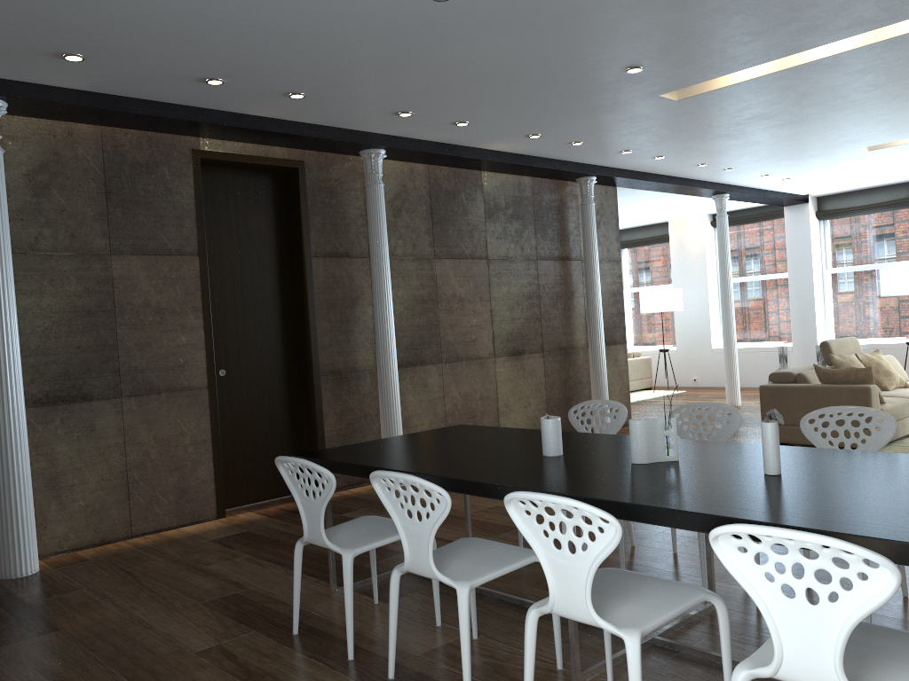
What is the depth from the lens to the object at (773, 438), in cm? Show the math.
Opposite edges: (772, 408), (772, 475)
True size parallel to the image plane ≈ 24.1 cm
Size in pixels = 475 - 408 = 67 px
Focal length ≈ 790 px
Distance from the camera = focal length · true size / size in pixels = 790 · 24.1 / 67 = 284.2 cm
